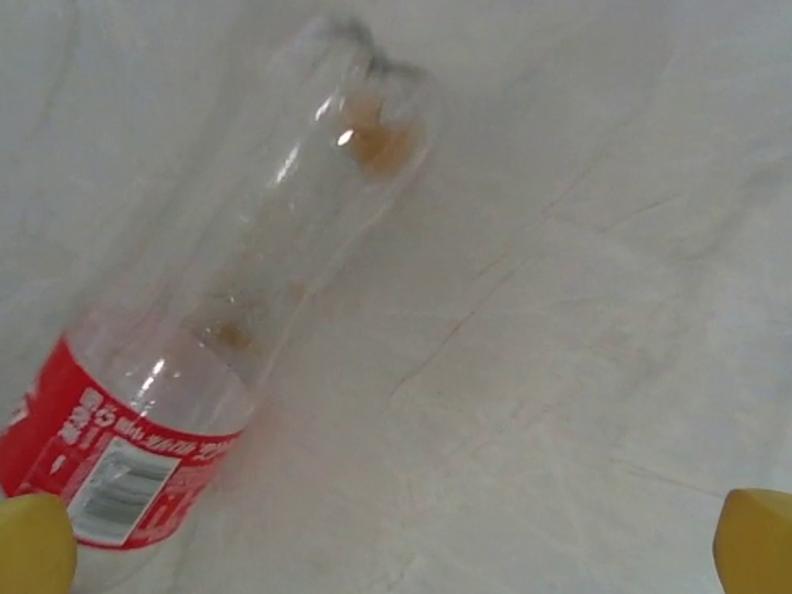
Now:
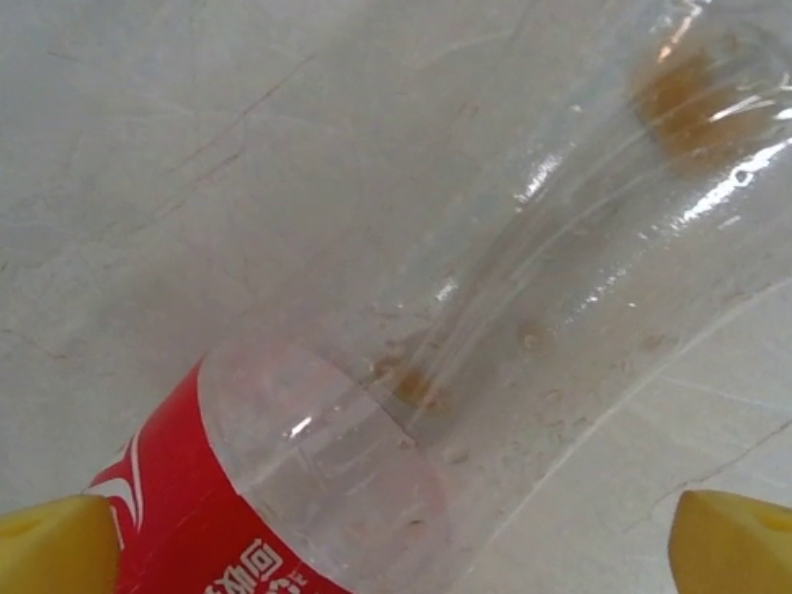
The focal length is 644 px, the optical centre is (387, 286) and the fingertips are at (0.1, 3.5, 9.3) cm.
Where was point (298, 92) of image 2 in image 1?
[161, 163]
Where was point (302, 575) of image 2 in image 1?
[113, 405]
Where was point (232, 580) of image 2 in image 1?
[77, 415]
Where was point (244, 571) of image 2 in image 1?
[82, 408]
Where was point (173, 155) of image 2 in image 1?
[86, 215]
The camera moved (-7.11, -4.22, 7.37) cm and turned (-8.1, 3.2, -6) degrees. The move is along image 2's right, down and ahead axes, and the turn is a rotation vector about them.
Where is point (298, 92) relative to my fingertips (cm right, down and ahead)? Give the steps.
In image 1: (161, 163)
Lens distortion: small
Corrected for the turn = (161, 163) rotated by (8.1, -3.2, 6) degrees = (129, 35)
Disparity in x = 129 - 298 = -169 px
Pixels from centre = 129 - 387 = -258 px
Depth = (focal length · move right - pixels from centre · move ahead) / disparity = (644 · (-7.11) - (-258) · 7.37) / (-169) = (-4578.84 - (-1901.46)) / (-169) = -2677.38 / (-169) = 15.8 cm
Right of the camera = (x - centre x) · depth / focal length = (298 - 387) · 15.8 / 644 = -2.2 cm
Down from the camera = (y - centre y) · depth / focal length = (92 - 286) · 15.8 / 644 = -4.8 cm
Offset = (right, down, depth) - fingertips = (-2.2, -4.8, 15.8) - (0.1, 3.5, 9.3) = (-2.3, -8.3, 6.5) cm
Is that point where the fingertips would close? no
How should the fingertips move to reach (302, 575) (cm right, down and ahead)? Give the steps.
In image 1: (113, 405)
Lens distortion: small
Corrected for the turn = (113, 405) rotated by (8.1, -3.2, 6) degrees = (67, 283)
Disparity in y = 283 - 575 = -292 px
Pixels from centre = 283 - 286 = -3 px
Depth = (focal length · move down - pixels from centre · move ahead) / disparity = (644 · (-4.22) - (-3) · 7.37) / (-292) = (-2717.68 - (-22.11)) / (-292) = -2695.57 / (-292) = 9.2 cm
Right of the camera = (x - centre x) · depth / focal length = (302 - 387) · 9.2 / 644 = -1.2 cm
Down from the camera = (y - centre y) · depth / focal length = (575 - 286) · 9.2 / 644 = 4.1 cm
Offset = (right, down, depth) - fingertips = (-1.2, 4.1, 9.2) - (0.1, 3.5, 9.3) = (-1.3, 0.6, -0.1) cm
Is that point where the fingertips would close? yes
